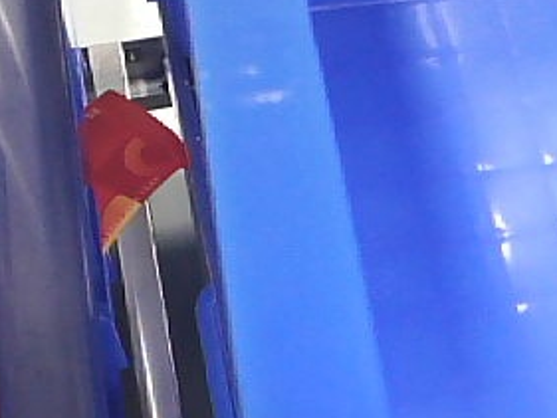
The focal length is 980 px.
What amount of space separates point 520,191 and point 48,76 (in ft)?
0.788

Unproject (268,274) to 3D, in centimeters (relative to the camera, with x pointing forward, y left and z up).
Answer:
(12.0, 0.1, -0.8)

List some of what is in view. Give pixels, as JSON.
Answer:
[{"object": "red-orange wrapper", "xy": [121, 157]}]

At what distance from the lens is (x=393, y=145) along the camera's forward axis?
306mm

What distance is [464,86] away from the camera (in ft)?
1.033

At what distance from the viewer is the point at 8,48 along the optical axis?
45.5cm

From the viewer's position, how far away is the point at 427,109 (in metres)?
0.311

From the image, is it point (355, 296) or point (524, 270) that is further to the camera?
point (524, 270)

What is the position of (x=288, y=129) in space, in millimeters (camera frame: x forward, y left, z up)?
(135, -1, 11)

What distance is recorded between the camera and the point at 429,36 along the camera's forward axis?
0.325 metres

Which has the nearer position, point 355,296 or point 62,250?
point 355,296

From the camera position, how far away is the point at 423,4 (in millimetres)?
331

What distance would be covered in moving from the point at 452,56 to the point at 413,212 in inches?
2.35

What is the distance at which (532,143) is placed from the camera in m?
0.304

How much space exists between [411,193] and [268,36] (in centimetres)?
15.8

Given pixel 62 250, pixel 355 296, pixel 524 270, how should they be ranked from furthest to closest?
pixel 62 250
pixel 524 270
pixel 355 296

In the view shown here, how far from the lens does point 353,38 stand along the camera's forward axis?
1.078 ft

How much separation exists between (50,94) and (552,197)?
0.797ft
